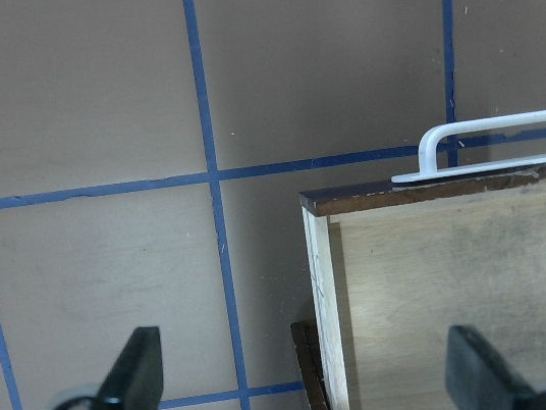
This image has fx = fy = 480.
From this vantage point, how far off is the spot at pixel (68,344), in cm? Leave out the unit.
48.8
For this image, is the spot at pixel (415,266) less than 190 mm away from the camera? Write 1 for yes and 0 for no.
0
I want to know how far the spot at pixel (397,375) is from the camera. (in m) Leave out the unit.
0.375
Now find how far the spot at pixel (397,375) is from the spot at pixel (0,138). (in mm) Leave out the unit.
414
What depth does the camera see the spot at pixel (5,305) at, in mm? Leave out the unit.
476
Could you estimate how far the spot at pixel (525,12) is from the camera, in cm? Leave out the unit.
46.1
